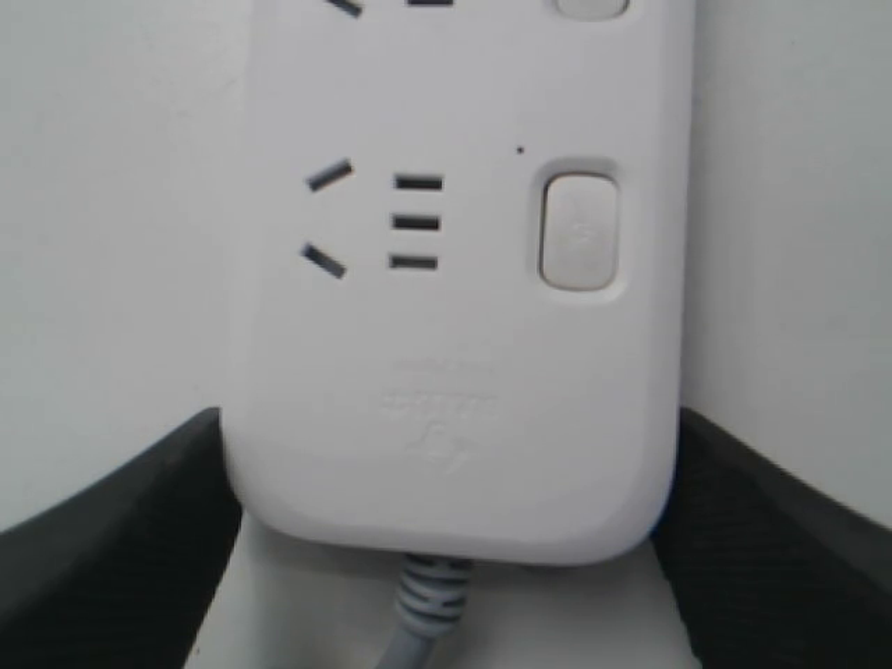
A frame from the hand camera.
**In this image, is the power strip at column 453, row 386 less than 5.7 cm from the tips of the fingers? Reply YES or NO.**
YES

